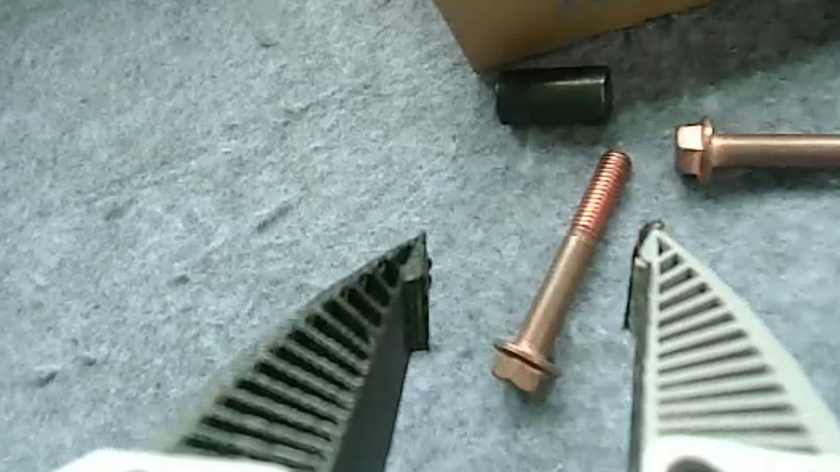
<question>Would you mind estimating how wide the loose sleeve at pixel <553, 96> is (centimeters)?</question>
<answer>1.8 cm.</answer>
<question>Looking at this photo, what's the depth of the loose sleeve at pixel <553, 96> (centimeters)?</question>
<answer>22.0 cm.</answer>
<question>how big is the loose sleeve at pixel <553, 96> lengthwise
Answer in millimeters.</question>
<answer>36 mm.</answer>
